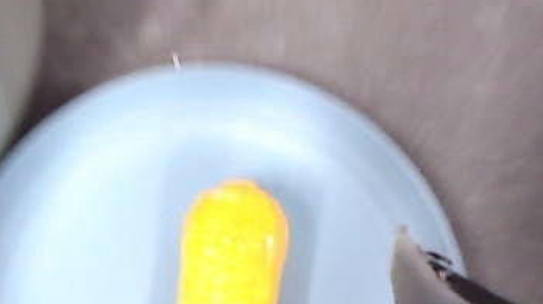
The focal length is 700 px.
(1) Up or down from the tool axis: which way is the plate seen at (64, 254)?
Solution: down
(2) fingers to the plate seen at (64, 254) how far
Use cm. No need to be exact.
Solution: 17
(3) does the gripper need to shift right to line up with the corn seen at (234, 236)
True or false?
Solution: True
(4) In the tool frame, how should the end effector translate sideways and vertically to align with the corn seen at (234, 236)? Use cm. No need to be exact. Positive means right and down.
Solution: 2, 6
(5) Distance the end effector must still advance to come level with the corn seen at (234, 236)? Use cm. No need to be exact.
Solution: 11
